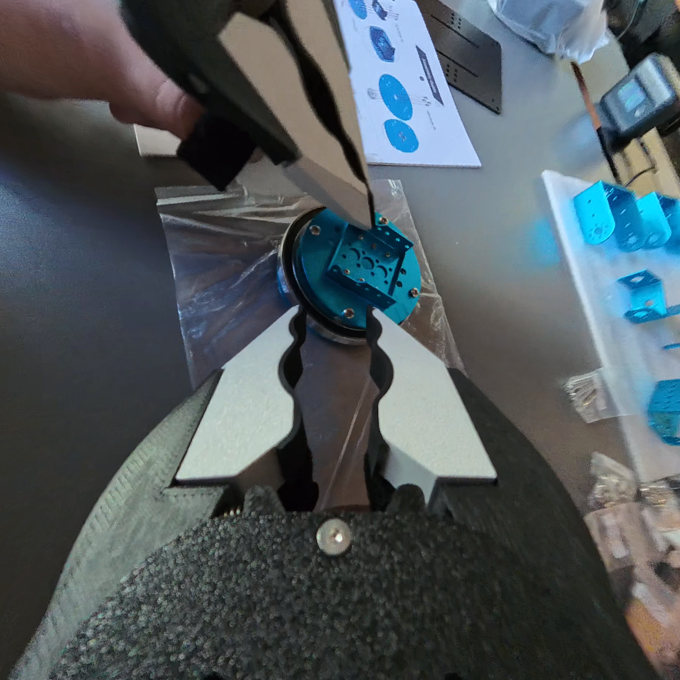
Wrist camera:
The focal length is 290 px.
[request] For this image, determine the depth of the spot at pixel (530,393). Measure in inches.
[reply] 8.8 in
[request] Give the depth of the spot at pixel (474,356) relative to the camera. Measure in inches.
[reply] 8.5 in
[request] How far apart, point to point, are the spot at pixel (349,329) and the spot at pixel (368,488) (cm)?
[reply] 9.2 cm
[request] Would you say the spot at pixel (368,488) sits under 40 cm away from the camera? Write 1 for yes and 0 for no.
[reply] 1
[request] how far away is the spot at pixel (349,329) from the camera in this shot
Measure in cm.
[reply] 16.5 cm
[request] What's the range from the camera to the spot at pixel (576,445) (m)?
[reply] 0.224 m
